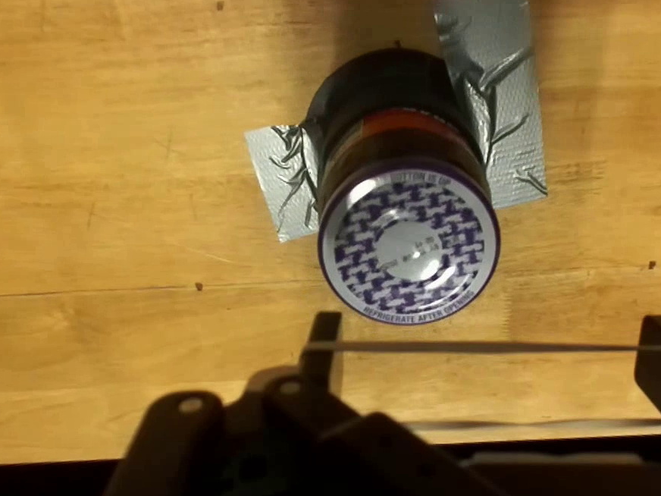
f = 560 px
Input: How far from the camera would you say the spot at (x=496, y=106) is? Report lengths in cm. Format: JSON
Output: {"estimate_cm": 29.7}
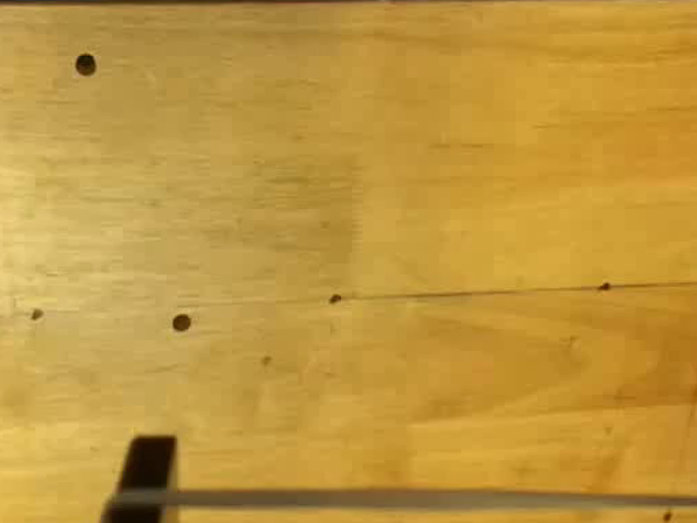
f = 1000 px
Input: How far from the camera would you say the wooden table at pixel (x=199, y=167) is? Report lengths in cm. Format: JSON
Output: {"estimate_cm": 45.3}
